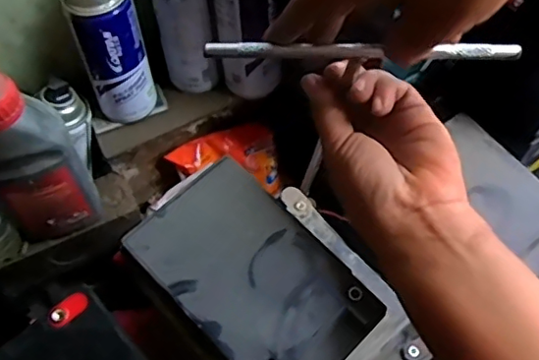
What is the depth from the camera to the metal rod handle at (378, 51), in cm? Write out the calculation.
Edge pixels: (204, 51), (522, 53)
Physical span parallel to the image plane ≈ 18.4 cm
Apparent span = √((522 − 204)² + (53 − 51)²) = 318 px
Focal length ≈ 570 px
Depth = focal length × physical span ÷ apparent span = 570 × 18.4 ÷ 318 = 33.0 cm
